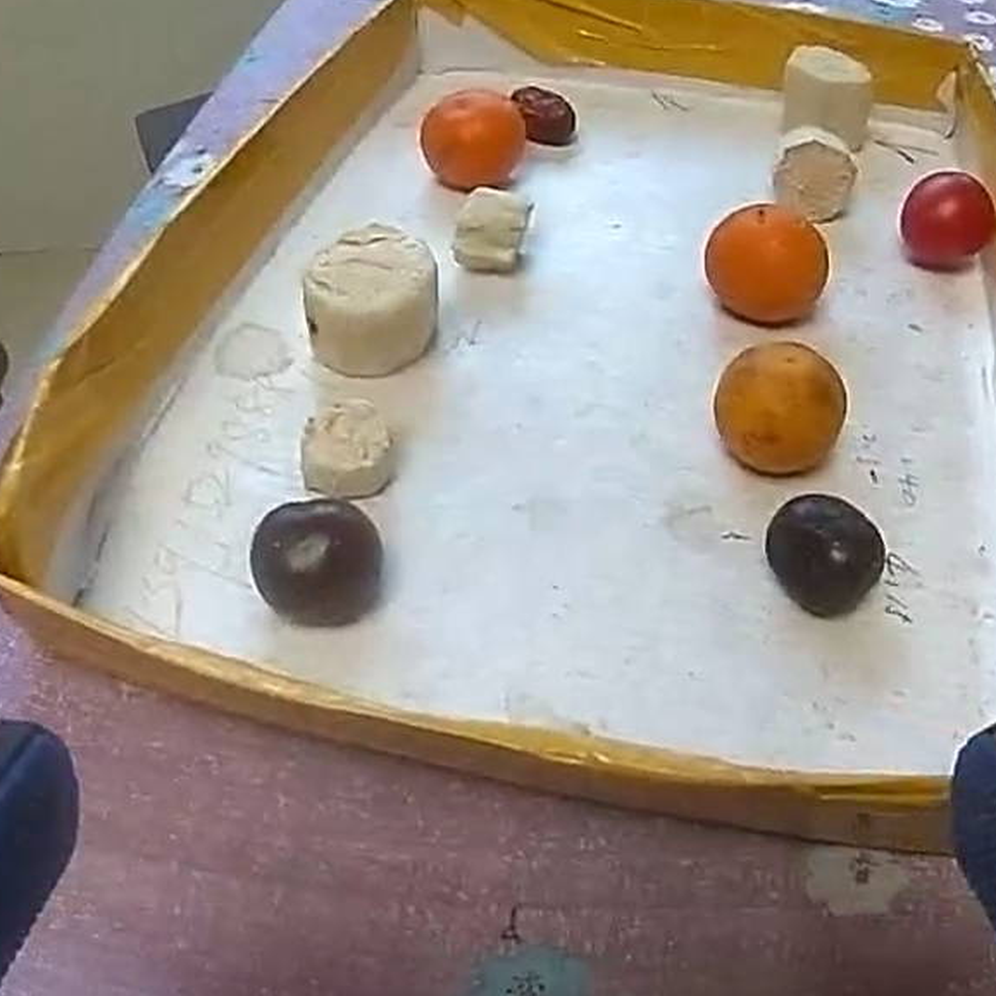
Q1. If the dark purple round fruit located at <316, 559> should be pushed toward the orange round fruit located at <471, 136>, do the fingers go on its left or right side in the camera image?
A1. Left

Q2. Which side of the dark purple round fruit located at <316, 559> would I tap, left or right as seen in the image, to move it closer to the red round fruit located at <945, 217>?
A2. Left

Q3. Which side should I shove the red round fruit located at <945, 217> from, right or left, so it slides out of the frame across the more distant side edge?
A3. Right

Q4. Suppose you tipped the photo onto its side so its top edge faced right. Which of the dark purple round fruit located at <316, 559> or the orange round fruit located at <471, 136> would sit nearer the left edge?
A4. The dark purple round fruit

